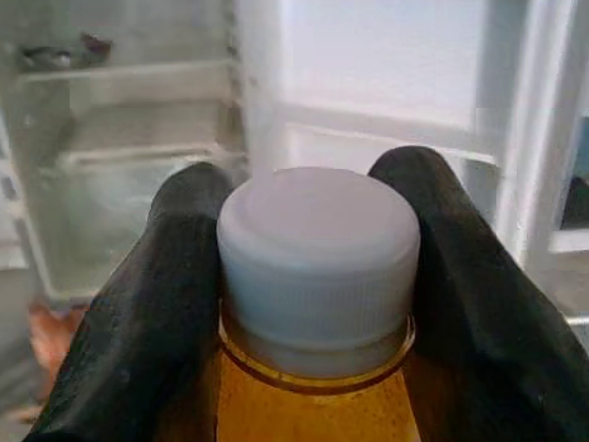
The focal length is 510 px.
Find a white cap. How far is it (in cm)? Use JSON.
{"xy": [319, 244], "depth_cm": 6.6}
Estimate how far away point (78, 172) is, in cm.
91.8
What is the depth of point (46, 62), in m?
0.834
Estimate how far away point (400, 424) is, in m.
0.076
